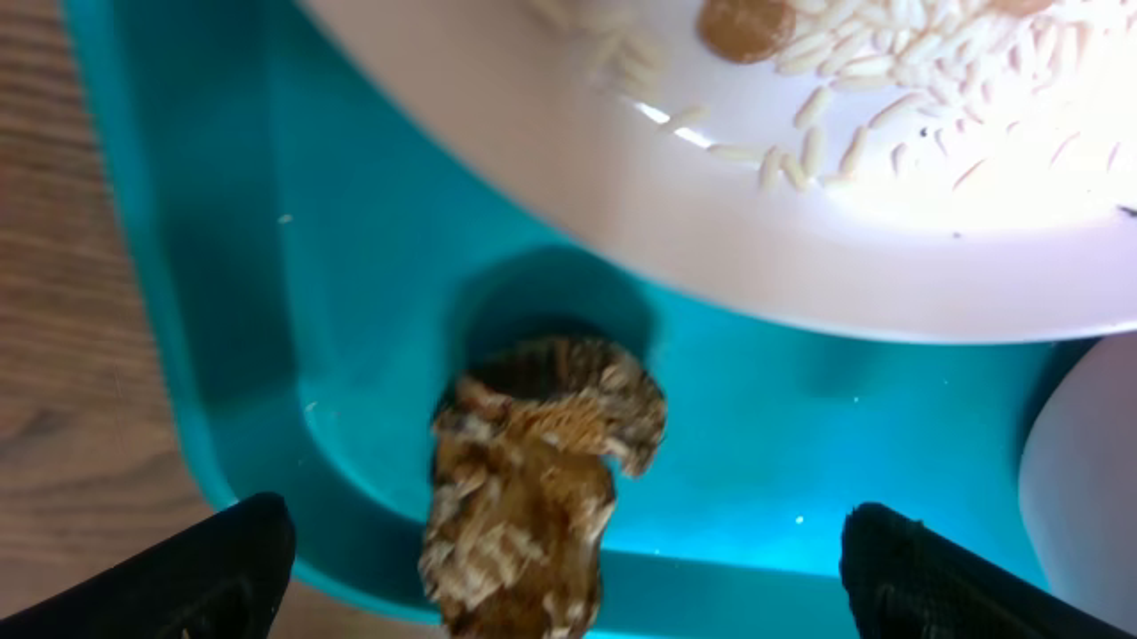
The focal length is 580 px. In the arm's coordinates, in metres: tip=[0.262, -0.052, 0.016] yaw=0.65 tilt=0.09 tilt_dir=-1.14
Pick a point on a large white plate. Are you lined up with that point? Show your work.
Large white plate: at (1004, 267)
Going straight down, the gripper lands at: (564, 505)
Offset right in the image ~ 0.061 m
Offset up in the image ~ 0.044 m
Image right, in the arm's axes = (cos(yaw), sin(yaw)) = (cos(0.65), sin(0.65)) = (0.796, 0.605)
Image up, in the arm's axes = (-sin(yaw), cos(yaw)) = (-0.605, 0.796)
Move = offset right * image right + offset up * image up = 0.061 * (0.796, 0.605) + 0.044 * (-0.605, 0.796) = (0.022, 0.072) m
Target = tip + move = (0.262, -0.052) + (0.022, 0.072) = (0.284, 0.020) m
Length of the move = sqrt(0.022**2 + 0.072**2) = 0.075 m
Lined up (within 0.02 m)? 0.075 >= 0.02, so no
